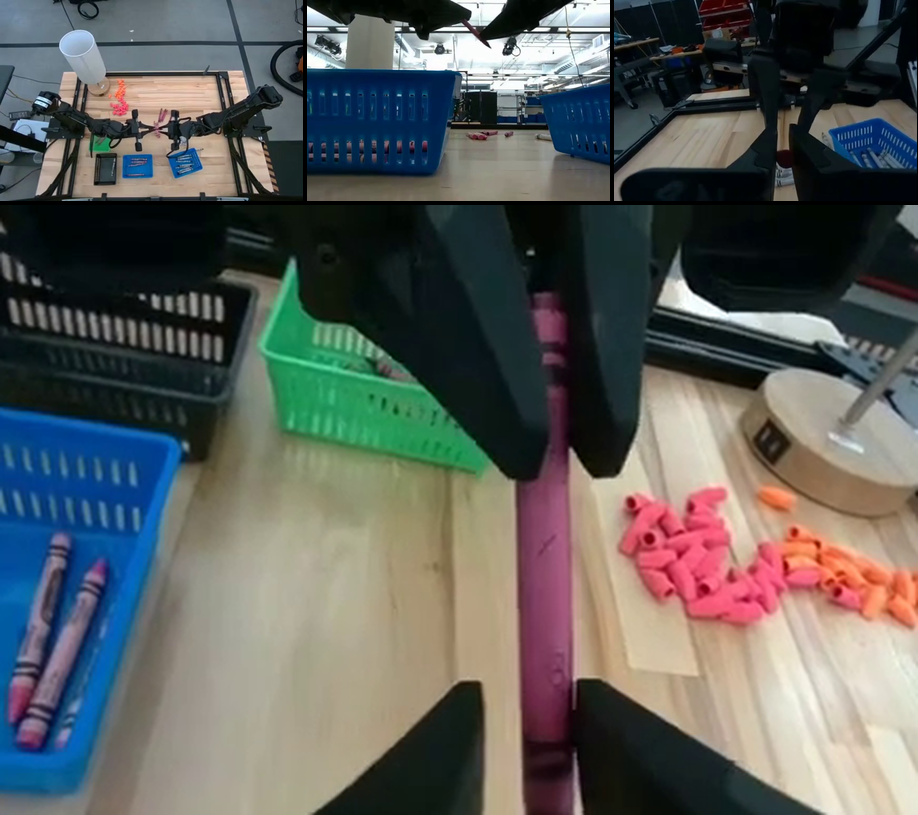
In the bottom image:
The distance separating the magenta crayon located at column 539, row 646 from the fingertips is 1.4 cm.
